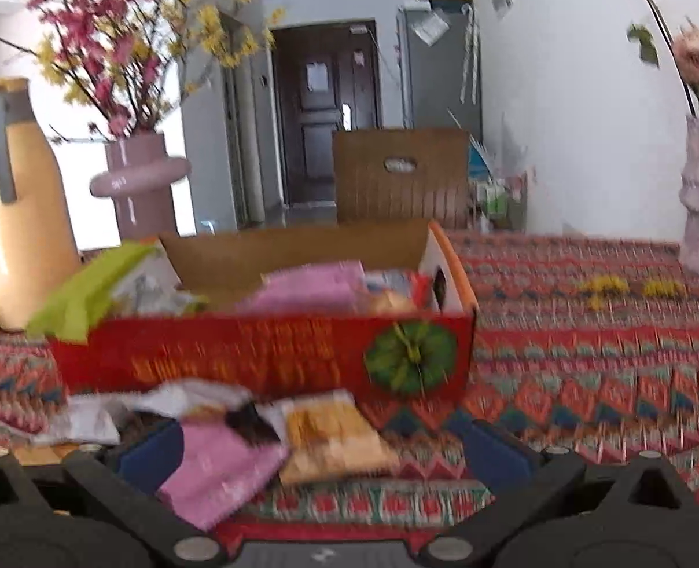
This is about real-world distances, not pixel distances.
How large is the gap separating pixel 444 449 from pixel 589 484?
17.2cm

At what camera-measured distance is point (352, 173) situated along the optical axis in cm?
120.9

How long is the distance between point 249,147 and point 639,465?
399.2 cm

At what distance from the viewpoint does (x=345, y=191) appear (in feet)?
4.00

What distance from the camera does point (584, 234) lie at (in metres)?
1.29

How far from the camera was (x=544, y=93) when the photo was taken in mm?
1549

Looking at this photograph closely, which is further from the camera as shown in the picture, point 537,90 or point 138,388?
point 537,90

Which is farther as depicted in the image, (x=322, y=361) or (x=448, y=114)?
(x=448, y=114)

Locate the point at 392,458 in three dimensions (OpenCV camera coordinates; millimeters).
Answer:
(23, 91, 212)

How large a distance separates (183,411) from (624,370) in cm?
32.7

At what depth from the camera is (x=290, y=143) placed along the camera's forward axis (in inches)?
180.39

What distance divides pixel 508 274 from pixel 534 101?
1589mm

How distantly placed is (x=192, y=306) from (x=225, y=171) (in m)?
3.17

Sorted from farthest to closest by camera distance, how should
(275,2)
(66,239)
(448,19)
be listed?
(275,2) → (448,19) → (66,239)

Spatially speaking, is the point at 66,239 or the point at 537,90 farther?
the point at 537,90

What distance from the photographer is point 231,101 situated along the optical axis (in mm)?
3487

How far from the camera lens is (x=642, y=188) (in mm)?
904

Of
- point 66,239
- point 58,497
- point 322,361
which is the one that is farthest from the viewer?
point 66,239

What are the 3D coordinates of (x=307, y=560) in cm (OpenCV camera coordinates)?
(-0.5, 3.8, 5.0)

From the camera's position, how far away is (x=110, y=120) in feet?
1.48

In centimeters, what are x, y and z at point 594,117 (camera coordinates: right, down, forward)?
(77.7, -54.1, 113.2)

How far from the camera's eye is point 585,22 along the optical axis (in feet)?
3.43

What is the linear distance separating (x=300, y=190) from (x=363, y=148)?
3.66 meters
